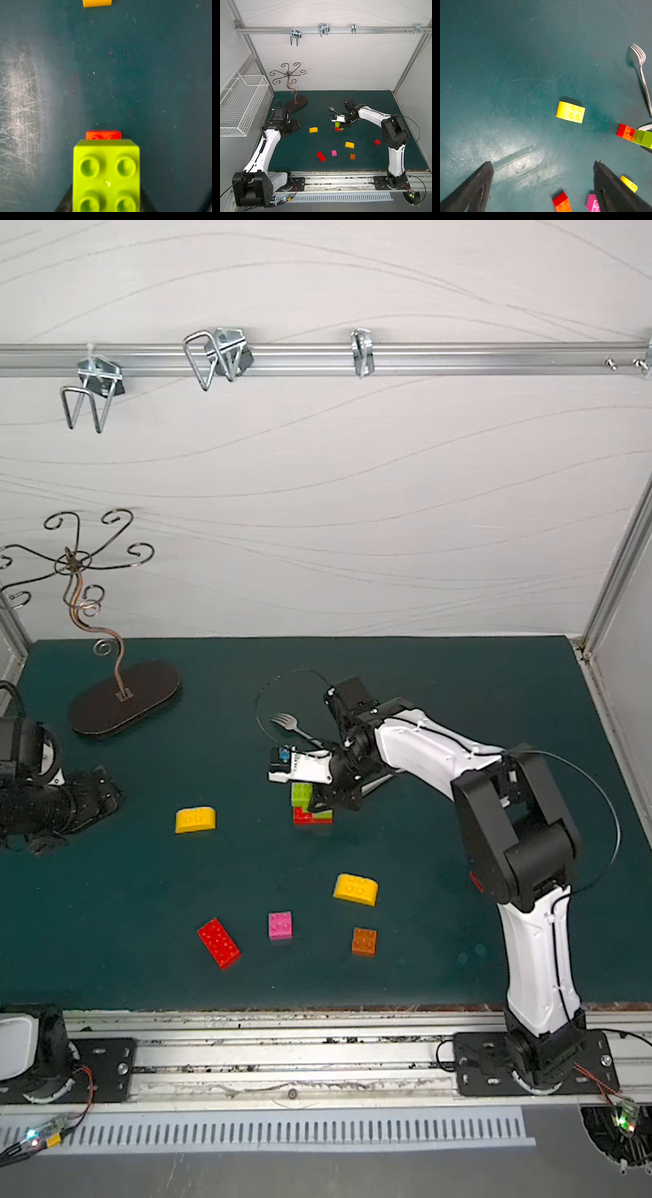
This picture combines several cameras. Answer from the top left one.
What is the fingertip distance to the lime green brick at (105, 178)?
About 3.7 centimetres straight-line.

